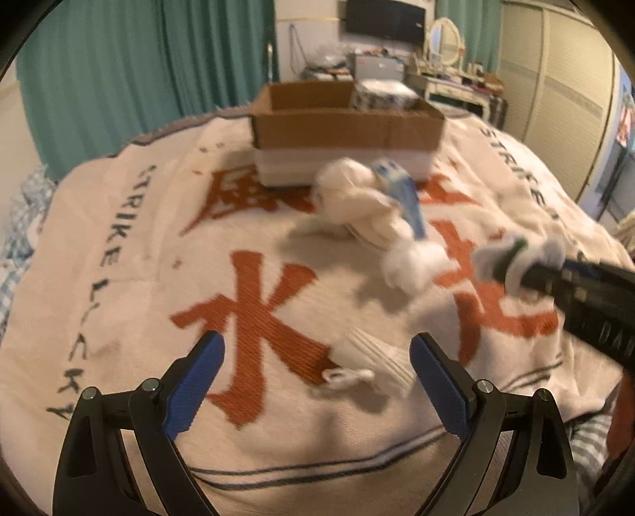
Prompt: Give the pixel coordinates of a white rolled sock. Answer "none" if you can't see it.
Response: (373, 365)

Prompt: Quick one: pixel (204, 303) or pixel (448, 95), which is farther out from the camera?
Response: Pixel (448, 95).

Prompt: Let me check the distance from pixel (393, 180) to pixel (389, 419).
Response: 17.6 cm.

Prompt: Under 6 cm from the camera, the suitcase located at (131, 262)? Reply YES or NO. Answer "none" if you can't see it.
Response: none

